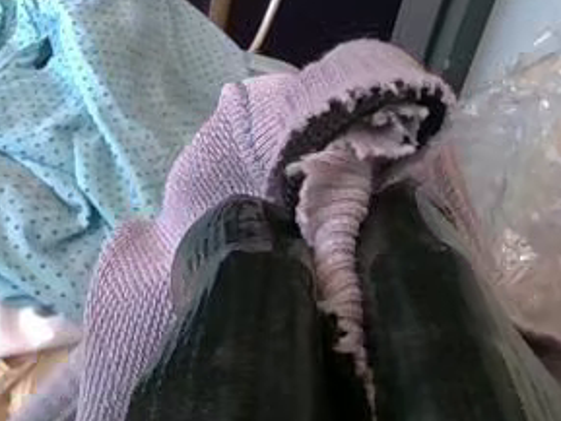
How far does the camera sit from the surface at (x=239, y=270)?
0.068 meters

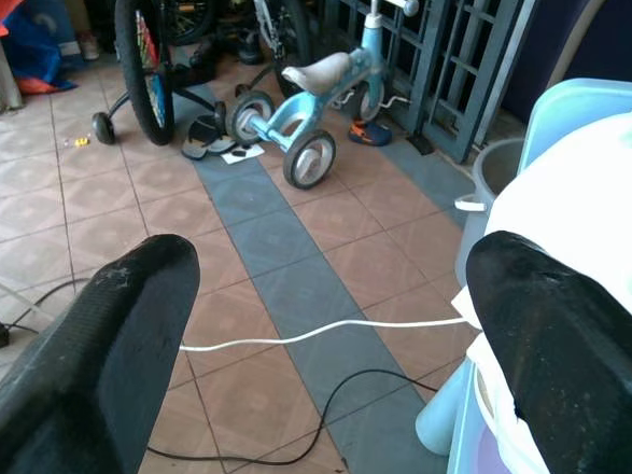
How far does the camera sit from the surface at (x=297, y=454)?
0.800 meters

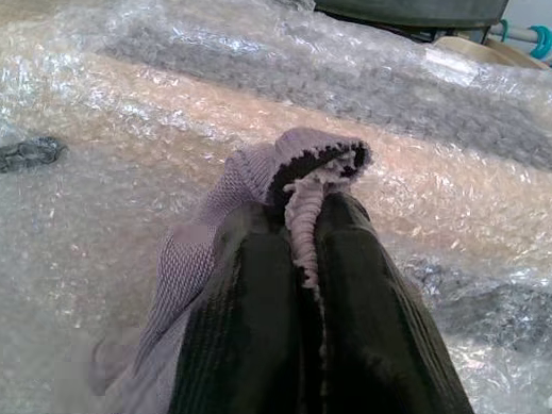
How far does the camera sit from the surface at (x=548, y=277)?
0.259 meters

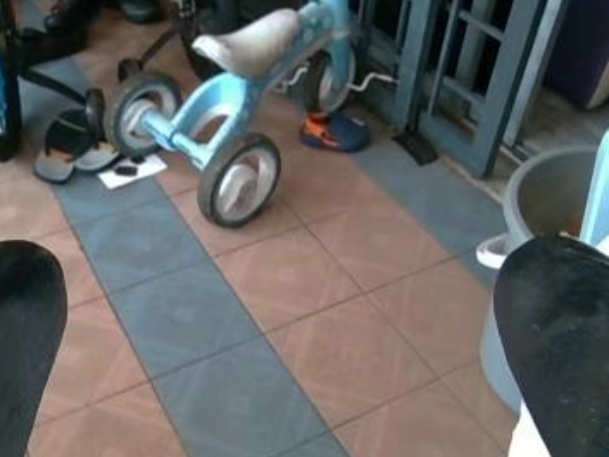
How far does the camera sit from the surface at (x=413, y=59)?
1.412 meters

